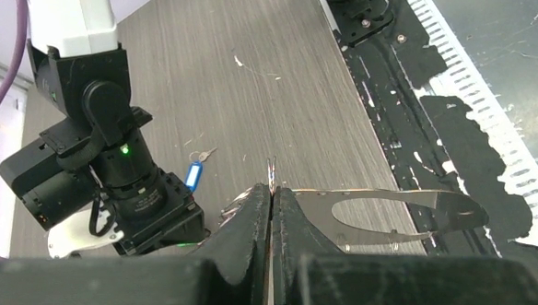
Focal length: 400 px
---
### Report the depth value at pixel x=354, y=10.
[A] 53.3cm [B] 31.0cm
A

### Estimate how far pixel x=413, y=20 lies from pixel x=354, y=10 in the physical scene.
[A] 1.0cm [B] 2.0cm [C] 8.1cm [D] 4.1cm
C

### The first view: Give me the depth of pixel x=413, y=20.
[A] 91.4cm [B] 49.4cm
B

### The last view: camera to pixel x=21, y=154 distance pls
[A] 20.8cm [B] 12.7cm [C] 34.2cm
C

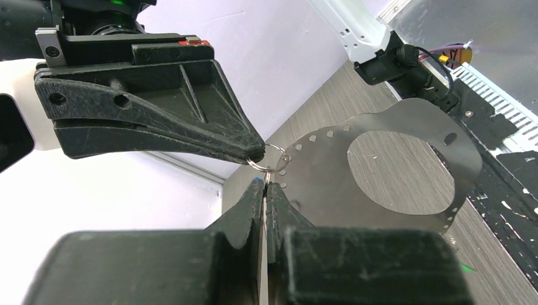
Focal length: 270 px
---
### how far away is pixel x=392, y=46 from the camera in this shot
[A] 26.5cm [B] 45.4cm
B

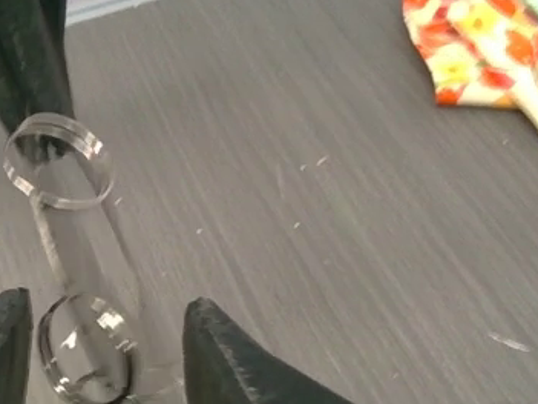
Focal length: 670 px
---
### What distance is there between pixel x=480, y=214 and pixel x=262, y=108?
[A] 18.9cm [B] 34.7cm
A

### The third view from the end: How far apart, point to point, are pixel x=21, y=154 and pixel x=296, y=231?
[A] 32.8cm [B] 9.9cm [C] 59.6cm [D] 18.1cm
A

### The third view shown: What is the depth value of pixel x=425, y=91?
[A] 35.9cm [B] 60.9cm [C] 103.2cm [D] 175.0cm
B

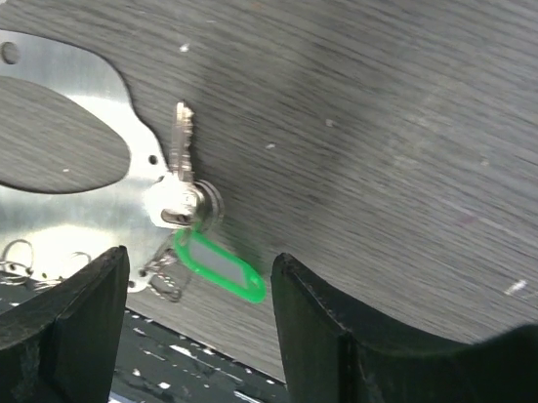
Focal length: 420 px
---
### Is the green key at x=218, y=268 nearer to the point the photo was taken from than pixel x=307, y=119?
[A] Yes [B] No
B

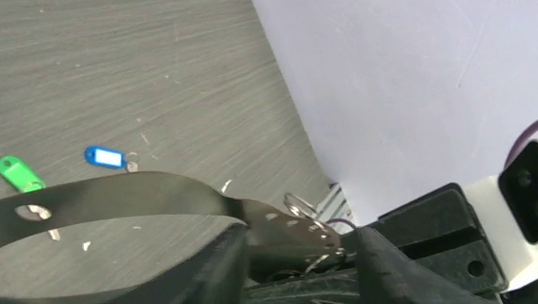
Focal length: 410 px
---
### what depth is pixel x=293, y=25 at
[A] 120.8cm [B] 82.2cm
B

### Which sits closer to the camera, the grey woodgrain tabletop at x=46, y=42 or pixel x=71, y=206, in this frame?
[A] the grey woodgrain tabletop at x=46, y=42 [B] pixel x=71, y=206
B

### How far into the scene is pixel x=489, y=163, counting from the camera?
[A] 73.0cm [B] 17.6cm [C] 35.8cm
A

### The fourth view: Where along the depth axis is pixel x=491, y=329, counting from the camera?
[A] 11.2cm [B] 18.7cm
B

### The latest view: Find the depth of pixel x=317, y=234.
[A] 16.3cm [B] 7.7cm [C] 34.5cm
A

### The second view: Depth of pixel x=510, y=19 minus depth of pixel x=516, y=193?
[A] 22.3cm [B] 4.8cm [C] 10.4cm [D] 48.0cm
C

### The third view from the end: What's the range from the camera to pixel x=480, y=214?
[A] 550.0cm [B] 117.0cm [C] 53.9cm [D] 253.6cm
C

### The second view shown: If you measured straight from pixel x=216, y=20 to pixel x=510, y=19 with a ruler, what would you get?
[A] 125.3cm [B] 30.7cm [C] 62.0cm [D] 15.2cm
C

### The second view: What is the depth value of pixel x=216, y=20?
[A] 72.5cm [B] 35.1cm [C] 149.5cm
A

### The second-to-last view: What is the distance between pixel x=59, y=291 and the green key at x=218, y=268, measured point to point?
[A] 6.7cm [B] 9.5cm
B

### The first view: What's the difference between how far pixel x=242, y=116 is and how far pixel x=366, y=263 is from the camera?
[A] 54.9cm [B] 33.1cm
A

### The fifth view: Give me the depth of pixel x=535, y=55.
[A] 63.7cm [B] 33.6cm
A

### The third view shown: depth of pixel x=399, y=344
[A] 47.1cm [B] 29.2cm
A

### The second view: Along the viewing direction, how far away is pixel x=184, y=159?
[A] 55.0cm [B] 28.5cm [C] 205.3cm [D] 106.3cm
D

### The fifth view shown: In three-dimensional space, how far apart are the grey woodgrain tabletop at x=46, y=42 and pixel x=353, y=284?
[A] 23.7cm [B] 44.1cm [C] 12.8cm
B

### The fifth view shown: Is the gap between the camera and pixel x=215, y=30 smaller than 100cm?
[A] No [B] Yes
B

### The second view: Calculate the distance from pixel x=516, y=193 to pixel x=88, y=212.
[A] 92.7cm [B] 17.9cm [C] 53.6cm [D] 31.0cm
A

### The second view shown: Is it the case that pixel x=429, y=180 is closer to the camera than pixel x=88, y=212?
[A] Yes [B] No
A

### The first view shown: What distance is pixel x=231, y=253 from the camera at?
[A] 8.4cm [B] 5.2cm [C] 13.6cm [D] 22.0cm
A

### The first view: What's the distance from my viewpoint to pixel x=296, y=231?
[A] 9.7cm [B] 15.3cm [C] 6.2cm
A

